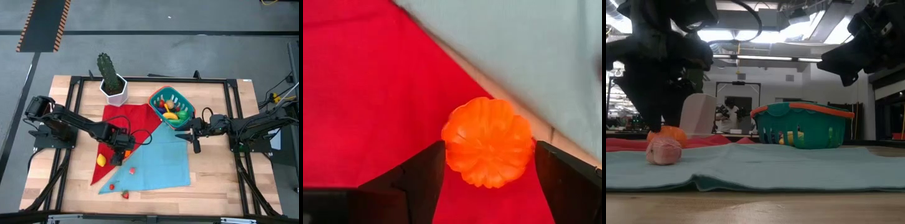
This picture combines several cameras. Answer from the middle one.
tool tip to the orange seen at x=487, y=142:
0.9 centimetres
